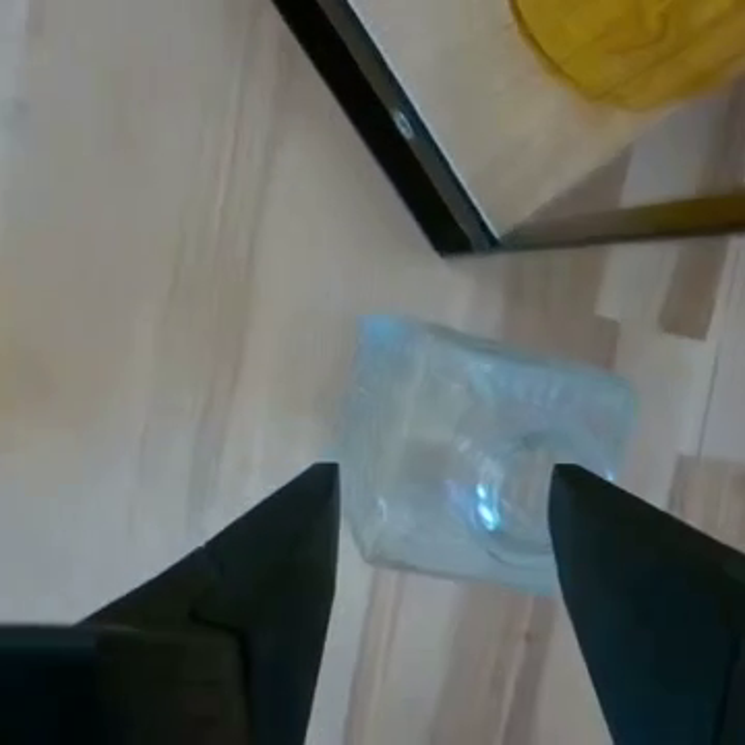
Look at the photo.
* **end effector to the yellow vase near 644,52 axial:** 0.060m
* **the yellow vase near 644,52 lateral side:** Right
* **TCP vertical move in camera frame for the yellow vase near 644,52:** Up
